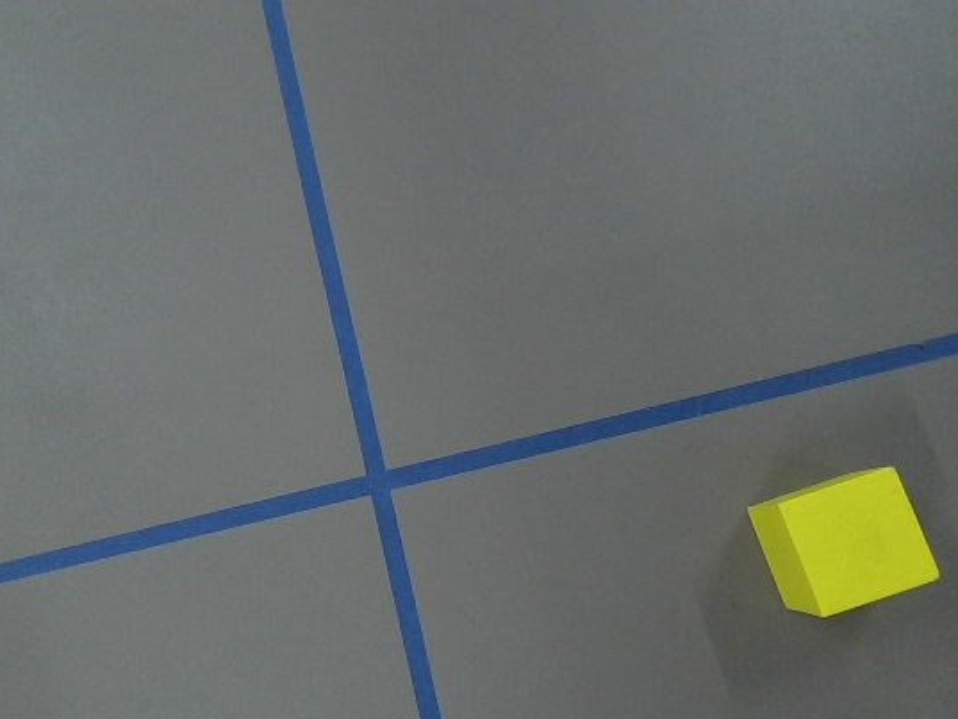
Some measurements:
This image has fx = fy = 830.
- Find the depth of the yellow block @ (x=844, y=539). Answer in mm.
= 343
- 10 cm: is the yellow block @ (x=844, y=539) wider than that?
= no
